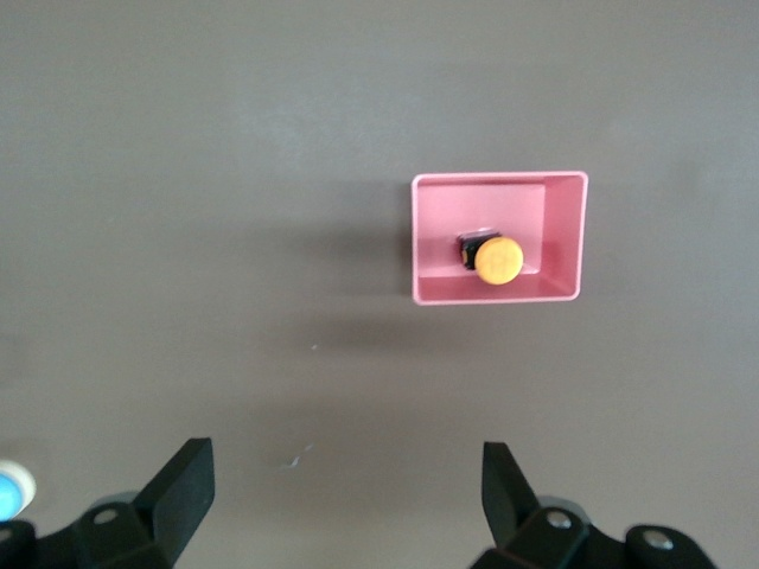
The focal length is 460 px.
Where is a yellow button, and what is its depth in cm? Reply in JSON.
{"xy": [499, 260], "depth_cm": 37.5}
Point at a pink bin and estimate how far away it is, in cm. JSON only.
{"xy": [536, 208], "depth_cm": 44.7}
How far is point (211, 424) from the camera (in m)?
0.485
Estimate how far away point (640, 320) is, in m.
0.480
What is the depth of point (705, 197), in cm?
45.3
